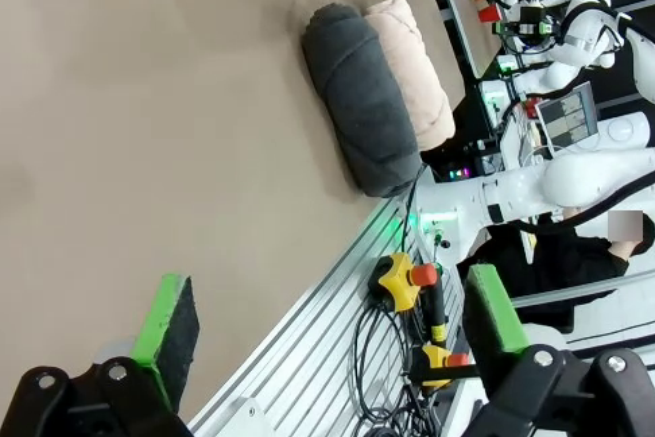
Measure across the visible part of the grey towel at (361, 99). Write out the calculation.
True size ≈ 8.0 cm
Endpoints: (328, 113), (398, 85)
Apparent size = √((398 − 328)² + (113 − 85)²) = 75 px
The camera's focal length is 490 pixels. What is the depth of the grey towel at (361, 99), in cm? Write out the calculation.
Depth = focal length × true size ÷ apparent size = 490 × 8.0 ÷ 75 = 52.3 cm
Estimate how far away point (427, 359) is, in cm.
87.1
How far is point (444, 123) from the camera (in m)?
0.662
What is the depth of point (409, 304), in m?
0.790
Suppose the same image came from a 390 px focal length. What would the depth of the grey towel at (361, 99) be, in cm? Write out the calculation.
Depth = focal length × true size ÷ apparent size = 390 × 8.0 ÷ 75 = 41.6 cm
